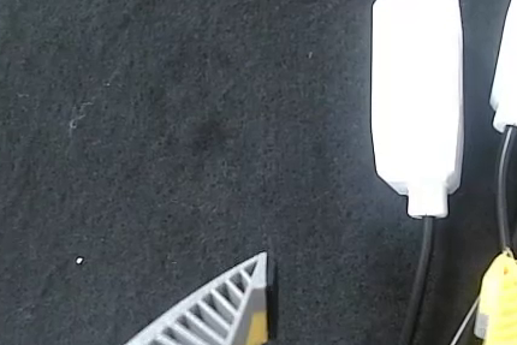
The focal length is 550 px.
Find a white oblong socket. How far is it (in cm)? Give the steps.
Location: (417, 94)
Edge pixels: (371, 101), (462, 100)
Size in the image = sqrt((462 - 371)^2 + (101 - 100)^2) = 91 px
Physical size ≈ 2.2 cm
Depth = focal length * physical size / size in the image = 550 * 2.2 / 91 = 13.3 cm
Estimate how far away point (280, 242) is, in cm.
16.5
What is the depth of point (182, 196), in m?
0.180
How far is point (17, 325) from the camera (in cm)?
18.8
